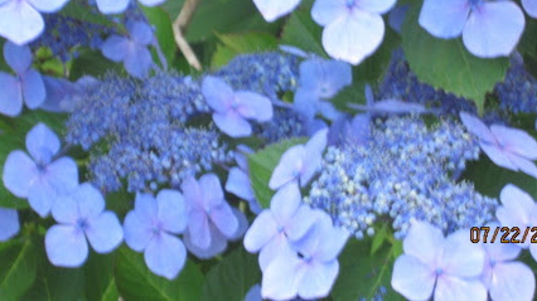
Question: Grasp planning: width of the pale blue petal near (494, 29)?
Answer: 2.7cm

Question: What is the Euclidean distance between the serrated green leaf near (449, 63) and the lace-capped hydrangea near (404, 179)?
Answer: 6.8cm

